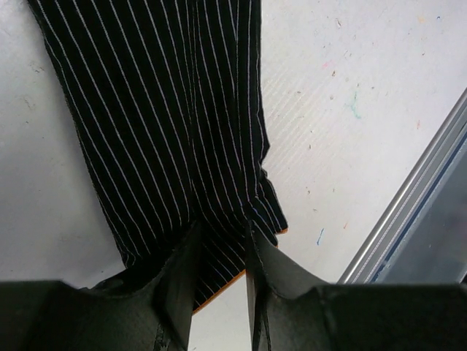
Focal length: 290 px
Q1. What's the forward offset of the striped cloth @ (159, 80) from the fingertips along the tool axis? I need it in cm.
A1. 2.8 cm

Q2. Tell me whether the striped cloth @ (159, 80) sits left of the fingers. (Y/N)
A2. Y

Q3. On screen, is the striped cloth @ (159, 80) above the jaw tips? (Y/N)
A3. Y

